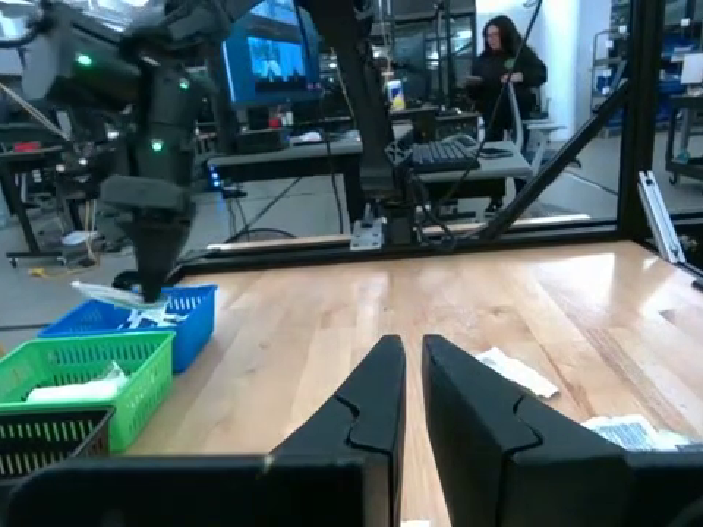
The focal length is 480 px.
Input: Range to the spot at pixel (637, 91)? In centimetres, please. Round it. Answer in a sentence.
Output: Its depth is about 66 cm.
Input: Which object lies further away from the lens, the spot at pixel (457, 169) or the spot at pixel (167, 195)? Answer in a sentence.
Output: I'd go with the spot at pixel (457, 169).
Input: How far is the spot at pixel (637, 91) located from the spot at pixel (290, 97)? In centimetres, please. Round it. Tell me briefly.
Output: About 95 cm apart.
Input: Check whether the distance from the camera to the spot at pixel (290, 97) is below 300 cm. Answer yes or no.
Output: Yes
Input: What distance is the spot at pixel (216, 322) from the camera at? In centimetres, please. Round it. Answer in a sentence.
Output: I'd estimate 60 cm.
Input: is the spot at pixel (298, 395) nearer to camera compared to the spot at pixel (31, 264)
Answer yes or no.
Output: Yes
